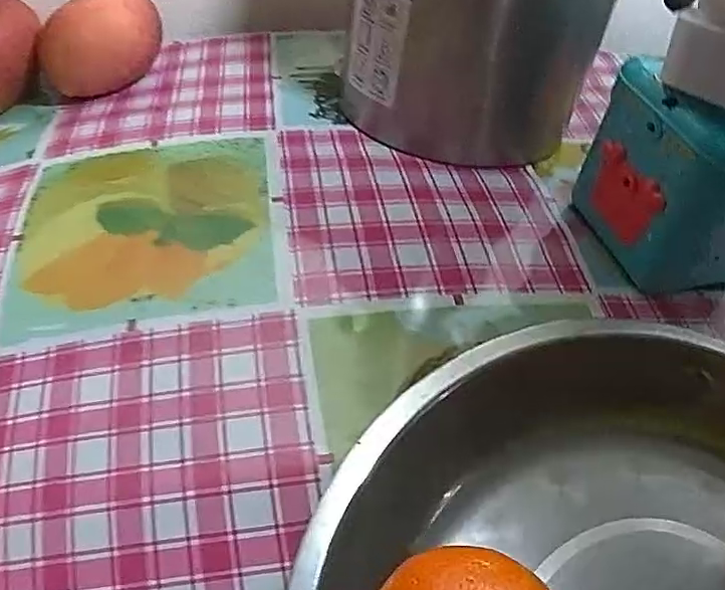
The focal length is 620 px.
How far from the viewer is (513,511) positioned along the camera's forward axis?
0.179 m

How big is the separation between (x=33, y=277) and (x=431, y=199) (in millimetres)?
175

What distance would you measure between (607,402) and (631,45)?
1.209ft

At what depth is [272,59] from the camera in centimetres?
36.6

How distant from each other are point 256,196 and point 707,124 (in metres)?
0.185

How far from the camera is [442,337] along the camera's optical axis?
0.225m

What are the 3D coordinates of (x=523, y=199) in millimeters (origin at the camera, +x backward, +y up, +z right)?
(-289, 48, 75)

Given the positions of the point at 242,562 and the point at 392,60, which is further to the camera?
the point at 392,60

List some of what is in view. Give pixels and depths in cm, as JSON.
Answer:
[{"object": "checked cloth", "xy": [122, 459], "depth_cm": 18.4}, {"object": "counter", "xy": [202, 248], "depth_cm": 24.7}]

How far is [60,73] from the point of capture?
31.2 centimetres

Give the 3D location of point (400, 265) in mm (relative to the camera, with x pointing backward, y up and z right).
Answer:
(-248, 12, 15)

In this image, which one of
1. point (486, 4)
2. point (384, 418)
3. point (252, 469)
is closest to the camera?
point (384, 418)

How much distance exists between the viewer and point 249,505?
0.177m

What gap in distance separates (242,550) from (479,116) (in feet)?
0.716

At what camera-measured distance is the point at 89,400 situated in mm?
198

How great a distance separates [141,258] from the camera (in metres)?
0.242

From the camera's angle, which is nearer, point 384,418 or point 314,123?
point 384,418

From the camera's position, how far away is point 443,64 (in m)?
0.269
